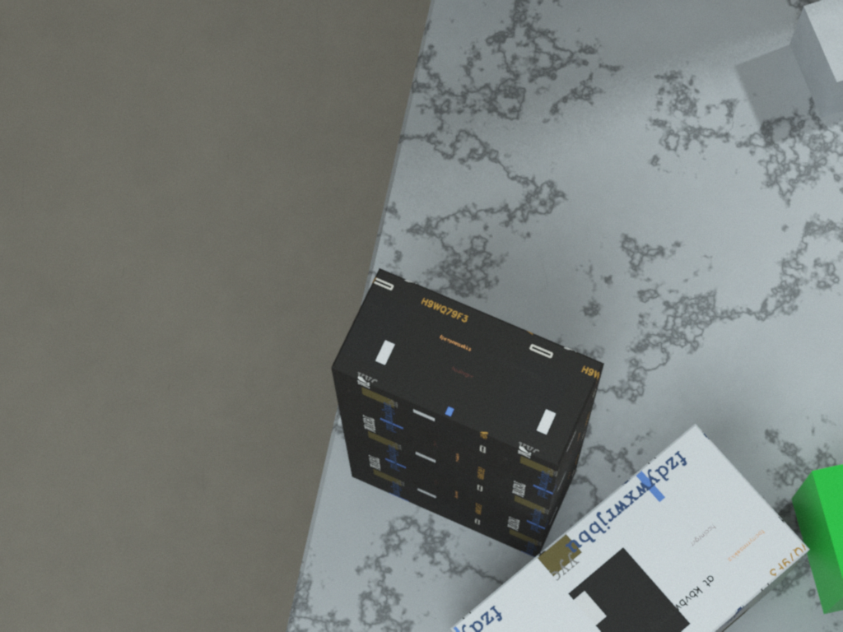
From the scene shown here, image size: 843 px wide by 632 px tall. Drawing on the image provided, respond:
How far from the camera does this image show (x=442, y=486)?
2.598 feet

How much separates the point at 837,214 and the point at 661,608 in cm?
22.0

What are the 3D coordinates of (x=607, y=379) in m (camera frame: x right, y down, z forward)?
(0.080, 0.027, 0.864)

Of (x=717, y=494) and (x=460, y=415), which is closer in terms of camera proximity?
(x=460, y=415)

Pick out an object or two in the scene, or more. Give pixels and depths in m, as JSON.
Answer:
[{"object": "box", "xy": [462, 411], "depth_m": 0.689}]

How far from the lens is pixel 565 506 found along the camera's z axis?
2.778ft

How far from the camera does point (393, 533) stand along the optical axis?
2.769ft

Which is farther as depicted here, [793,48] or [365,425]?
[793,48]

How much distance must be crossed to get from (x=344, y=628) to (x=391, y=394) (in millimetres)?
174

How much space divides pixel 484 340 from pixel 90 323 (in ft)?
3.114

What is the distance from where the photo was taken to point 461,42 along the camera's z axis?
91.4 cm

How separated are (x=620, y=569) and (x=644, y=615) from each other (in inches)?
0.78

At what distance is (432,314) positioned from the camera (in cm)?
70.0

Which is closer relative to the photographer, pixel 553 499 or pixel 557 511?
pixel 553 499

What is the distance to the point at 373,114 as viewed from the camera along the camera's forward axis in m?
1.655

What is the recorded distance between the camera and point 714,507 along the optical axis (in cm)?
77.4

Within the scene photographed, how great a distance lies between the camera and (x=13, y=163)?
164.5 cm

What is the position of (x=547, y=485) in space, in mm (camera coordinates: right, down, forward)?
(45, 61, 716)
